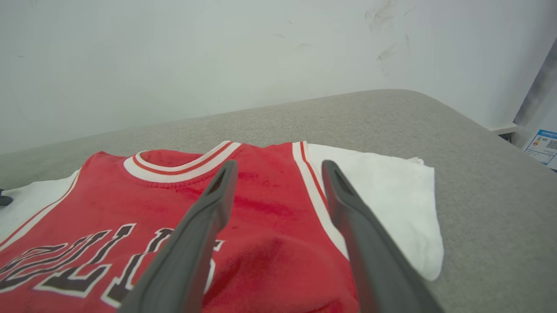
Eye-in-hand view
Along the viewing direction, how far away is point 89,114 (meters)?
0.534

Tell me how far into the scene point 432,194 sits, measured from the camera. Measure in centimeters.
18.7

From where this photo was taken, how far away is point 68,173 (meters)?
0.283

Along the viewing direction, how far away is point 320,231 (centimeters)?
16.3

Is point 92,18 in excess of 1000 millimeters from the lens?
No.

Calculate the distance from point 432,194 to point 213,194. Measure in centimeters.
19.5

